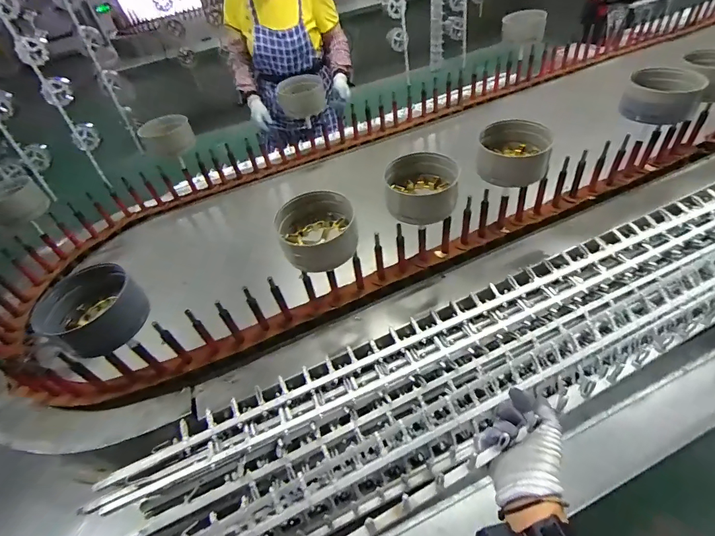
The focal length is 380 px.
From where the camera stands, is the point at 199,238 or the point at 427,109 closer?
the point at 199,238

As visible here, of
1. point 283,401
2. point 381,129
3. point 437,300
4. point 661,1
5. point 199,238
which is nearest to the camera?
point 283,401

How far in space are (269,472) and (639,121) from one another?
104.1 centimetres

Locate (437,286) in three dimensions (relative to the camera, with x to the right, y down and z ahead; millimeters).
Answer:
(177, 42, 844)

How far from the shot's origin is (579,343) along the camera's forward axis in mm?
738

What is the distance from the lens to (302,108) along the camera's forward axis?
1155mm

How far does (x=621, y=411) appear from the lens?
759 millimetres

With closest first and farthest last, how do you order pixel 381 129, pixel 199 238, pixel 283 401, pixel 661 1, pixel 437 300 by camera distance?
pixel 283 401
pixel 437 300
pixel 199 238
pixel 381 129
pixel 661 1

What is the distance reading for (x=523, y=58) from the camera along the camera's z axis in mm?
1414

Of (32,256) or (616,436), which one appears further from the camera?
(32,256)

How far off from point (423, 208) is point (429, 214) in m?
0.02

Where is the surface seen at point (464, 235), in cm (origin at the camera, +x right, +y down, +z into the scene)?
(24.3, -7.4, 86.2)

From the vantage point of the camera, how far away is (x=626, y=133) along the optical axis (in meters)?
0.85

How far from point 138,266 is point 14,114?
1500 mm

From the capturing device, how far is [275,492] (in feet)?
2.01

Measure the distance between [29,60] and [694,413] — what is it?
272.7 cm

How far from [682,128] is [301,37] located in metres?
1.36

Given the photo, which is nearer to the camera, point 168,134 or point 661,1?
point 168,134

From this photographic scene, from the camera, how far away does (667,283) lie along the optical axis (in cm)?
80.3

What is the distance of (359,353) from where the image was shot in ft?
2.48

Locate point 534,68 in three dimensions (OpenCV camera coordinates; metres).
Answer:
(0.674, -0.759, 1.445)

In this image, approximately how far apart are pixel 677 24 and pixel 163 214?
2.19 m

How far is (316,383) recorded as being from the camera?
707 millimetres
